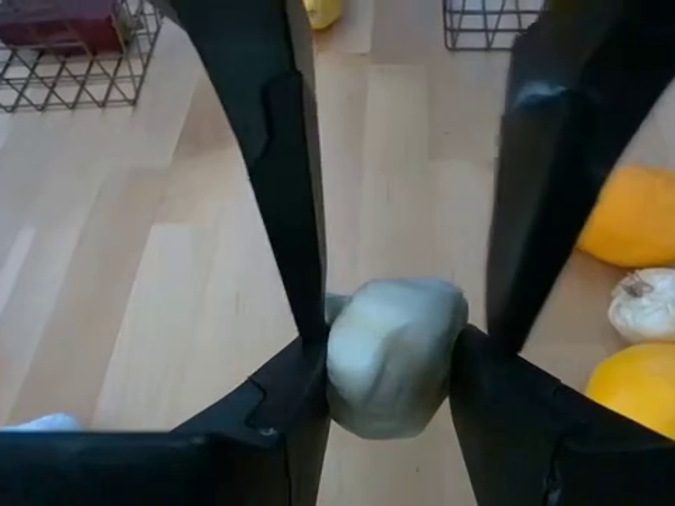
**Question:** Who is nearer to the camera, the spot at pixel (637, 110) or the spot at pixel (169, 329)?
**Answer:** spot at pixel (637, 110)

**Question:** The white garlic bulb seen at (390, 356) is how far from the camera? Report lengths in inches. Number only.
**Answer:** 3.2

**Question:** Say the depth of the spot at pixel (625, 399). Report lengths in inches. Number only.
**Answer:** 7.7

**Question:** I need the actual distance from the spot at pixel (499, 99) to the white garlic bulb seen at (390, 356), not the on-screen one. Report lengths in inches. Number only.
**Answer:** 12.1

